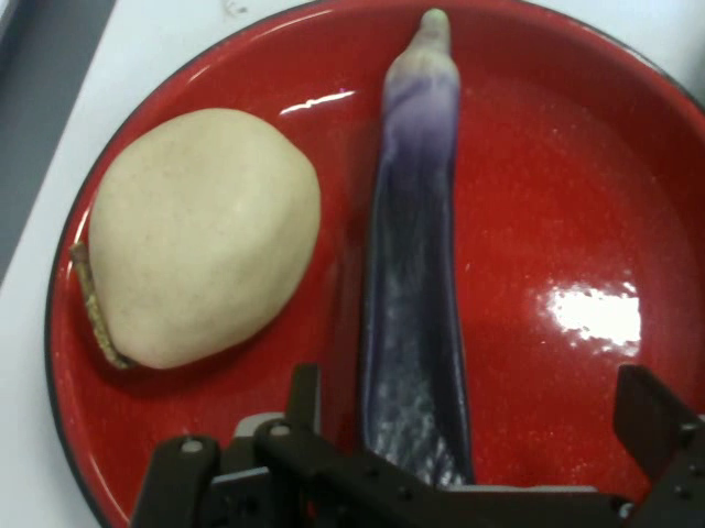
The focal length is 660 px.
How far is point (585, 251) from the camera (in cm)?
25.5
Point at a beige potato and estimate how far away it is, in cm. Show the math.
Location: (198, 237)
Edge pixels: (78, 276), (320, 193)
Size in the image = √((320 - 78)² + (276 - 193)²) = 256 px
Physical size ≈ 8.4 cm
Depth = focal length · physical size / size in the image = 660 · 8.4 / 256 = 21.7 cm
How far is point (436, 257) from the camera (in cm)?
22.6
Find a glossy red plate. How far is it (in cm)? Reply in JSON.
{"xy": [573, 198], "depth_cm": 26.3}
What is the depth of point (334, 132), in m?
0.286
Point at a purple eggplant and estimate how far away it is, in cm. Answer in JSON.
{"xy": [413, 286], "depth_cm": 22.1}
